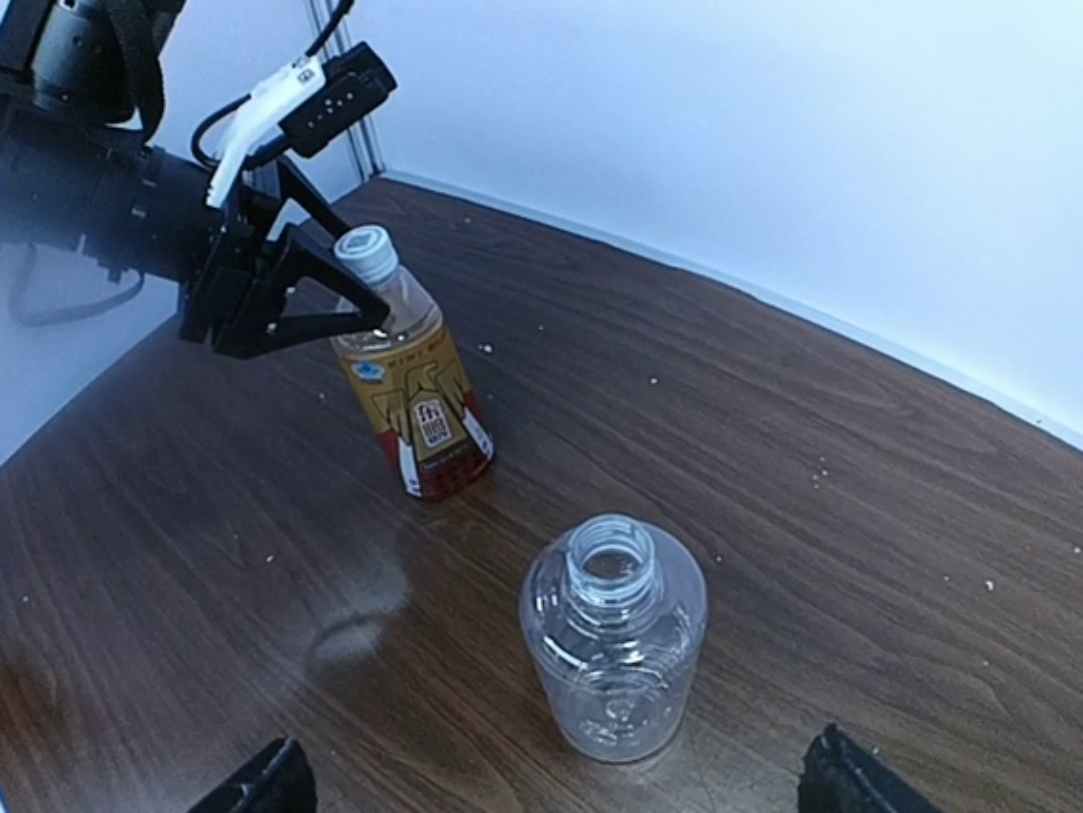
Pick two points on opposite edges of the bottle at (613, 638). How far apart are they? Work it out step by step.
Actual span ≈ 6.3 cm
Endpoints: (522, 615), (695, 659)
Span in the image = √((695 - 522)² + (659 - 615)²) = 179 px
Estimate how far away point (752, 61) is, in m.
0.41
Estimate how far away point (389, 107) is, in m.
0.72
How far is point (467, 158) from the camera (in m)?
0.69
